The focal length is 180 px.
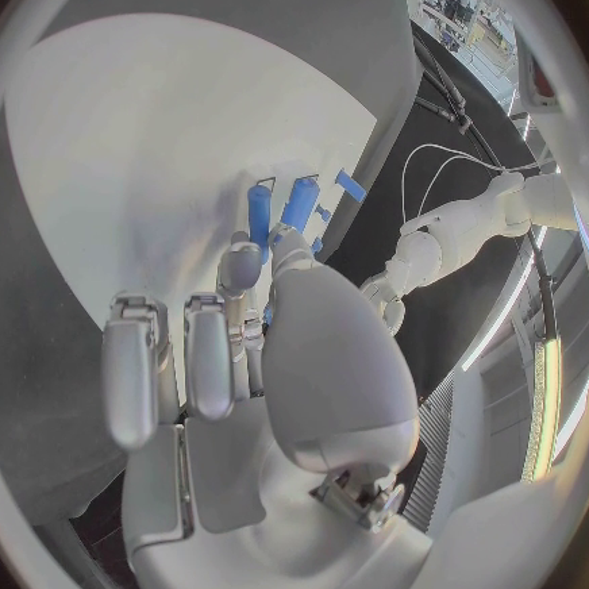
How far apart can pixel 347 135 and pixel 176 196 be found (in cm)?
21.2

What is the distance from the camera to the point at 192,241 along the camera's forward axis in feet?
0.34

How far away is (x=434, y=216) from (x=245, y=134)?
0.39 m

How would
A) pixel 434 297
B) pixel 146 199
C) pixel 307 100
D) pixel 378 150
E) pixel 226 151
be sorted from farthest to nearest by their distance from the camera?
pixel 434 297 > pixel 378 150 > pixel 307 100 > pixel 226 151 > pixel 146 199

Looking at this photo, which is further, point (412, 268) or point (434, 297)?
point (434, 297)

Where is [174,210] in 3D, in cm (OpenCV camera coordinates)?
(-6.3, -3.6, 8.0)

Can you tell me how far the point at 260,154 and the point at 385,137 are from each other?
0.43 metres

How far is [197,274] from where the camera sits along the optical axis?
0.419 ft

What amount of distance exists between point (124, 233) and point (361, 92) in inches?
9.80

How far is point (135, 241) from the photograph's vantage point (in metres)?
0.07

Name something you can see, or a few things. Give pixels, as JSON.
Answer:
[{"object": "blue block", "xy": [262, 212]}]

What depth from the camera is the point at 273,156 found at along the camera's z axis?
0.12m

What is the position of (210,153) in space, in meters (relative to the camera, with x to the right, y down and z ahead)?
(-0.043, -0.059, 0.077)

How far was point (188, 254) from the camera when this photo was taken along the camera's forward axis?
0.353 ft

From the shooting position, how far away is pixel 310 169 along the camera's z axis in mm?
170

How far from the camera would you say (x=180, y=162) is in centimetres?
6.7

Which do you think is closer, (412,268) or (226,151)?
(226,151)

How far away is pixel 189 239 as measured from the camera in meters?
0.10
